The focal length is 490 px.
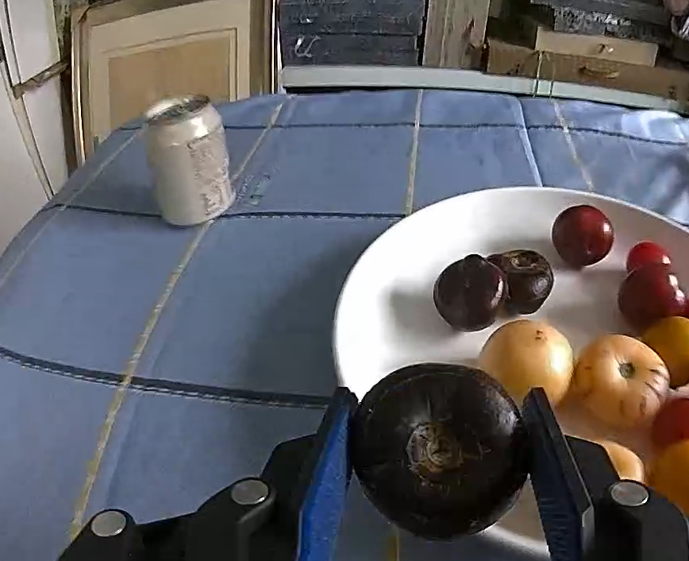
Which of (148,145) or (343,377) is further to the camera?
(148,145)

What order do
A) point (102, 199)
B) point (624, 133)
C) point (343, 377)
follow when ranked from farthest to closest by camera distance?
point (624, 133)
point (102, 199)
point (343, 377)

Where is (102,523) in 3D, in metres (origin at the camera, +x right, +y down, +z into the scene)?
(-0.046, 0.043, 0.073)

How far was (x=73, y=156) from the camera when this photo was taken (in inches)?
52.90

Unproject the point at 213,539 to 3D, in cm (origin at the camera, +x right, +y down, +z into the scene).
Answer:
(-2.3, 4.2, 7.0)

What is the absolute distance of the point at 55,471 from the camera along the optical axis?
0.22 meters

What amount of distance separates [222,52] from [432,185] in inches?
38.02

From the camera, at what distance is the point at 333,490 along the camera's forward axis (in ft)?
0.30

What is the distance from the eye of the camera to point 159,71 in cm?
115.9

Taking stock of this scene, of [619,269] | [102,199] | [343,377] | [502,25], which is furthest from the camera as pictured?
[502,25]

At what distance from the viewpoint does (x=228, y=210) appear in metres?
0.38

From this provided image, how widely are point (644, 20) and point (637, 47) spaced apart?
0.08 meters

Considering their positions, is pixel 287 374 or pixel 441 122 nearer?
pixel 287 374

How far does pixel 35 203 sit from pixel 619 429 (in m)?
1.51

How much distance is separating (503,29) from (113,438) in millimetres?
1335

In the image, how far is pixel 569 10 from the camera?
99.9cm

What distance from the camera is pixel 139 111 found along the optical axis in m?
1.22

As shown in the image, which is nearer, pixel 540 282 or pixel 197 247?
pixel 540 282

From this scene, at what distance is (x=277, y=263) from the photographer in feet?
1.08

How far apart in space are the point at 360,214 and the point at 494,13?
1120 mm

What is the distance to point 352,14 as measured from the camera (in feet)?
3.74

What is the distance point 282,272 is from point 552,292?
17.3 cm

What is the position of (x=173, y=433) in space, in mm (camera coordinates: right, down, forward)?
(-92, 78, 235)
